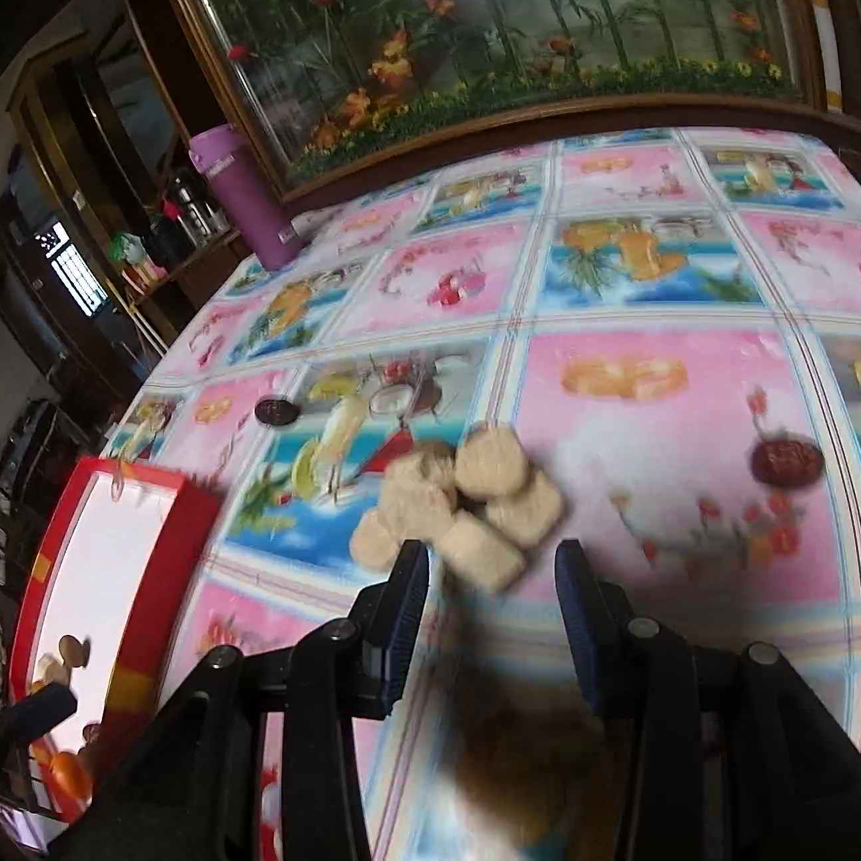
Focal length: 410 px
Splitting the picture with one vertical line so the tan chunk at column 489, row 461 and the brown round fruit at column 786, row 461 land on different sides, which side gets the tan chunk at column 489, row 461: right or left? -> left
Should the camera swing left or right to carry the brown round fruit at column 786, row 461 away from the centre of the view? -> left
